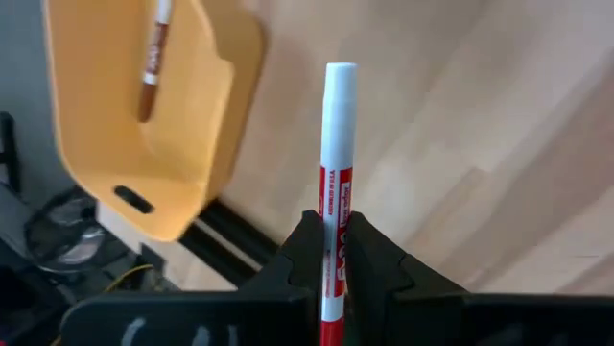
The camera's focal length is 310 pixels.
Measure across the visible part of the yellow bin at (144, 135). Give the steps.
True size ≈ 15.9 cm
Opposite edges: (55, 121), (246, 121)
Size in pixels = 246 - 55 = 191 px
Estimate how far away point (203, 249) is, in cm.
34.1
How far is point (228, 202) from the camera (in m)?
0.327
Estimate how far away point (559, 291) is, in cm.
21.9
